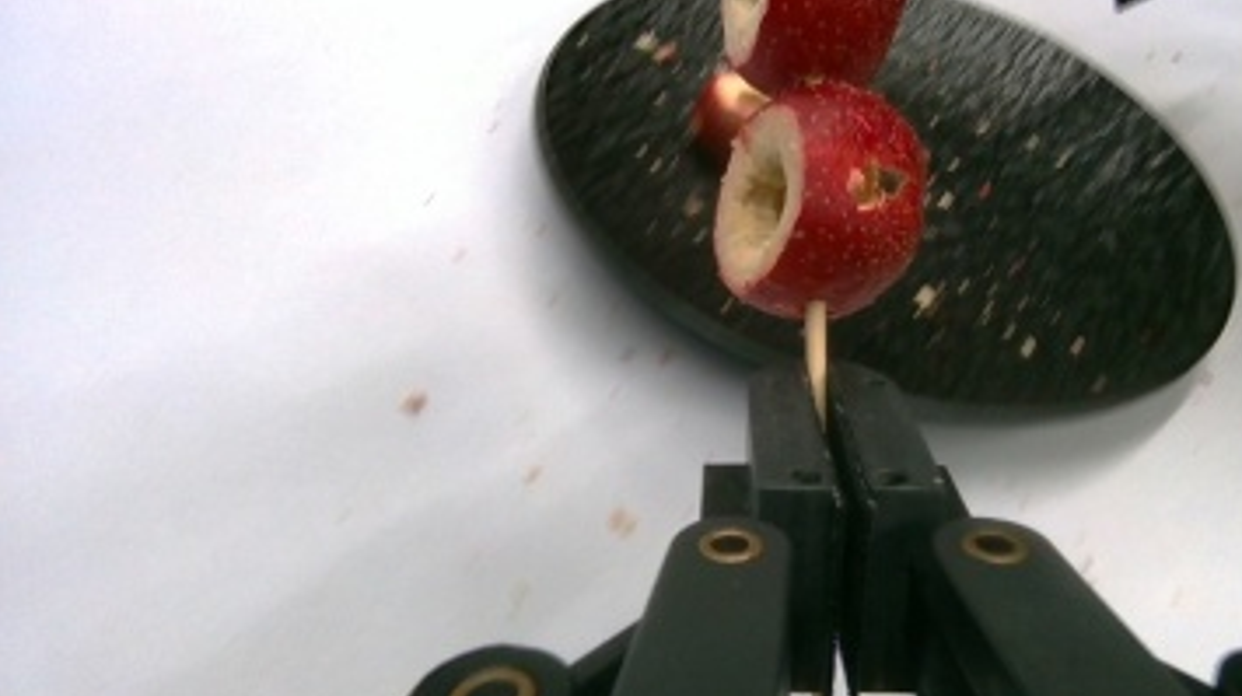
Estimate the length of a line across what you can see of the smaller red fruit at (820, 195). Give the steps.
Physical span ≈ 2.3 cm
Edges: (813, 297), (829, 81)
Span in pixels = sqrt((829 - 813)^2 + (297 - 81)^2) = 217 px
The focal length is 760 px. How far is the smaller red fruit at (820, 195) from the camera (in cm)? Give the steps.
Distance = focal length * physical span / span in pixels = 760 * 2.3 / 217 = 8.1 cm
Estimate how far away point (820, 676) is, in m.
0.079
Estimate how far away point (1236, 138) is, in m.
0.309
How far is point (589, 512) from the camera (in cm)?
16.0
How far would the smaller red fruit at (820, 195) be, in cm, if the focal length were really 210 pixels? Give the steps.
Distance = focal length * physical span / span in pixels = 210 * 2.3 / 217 = 2.2 cm
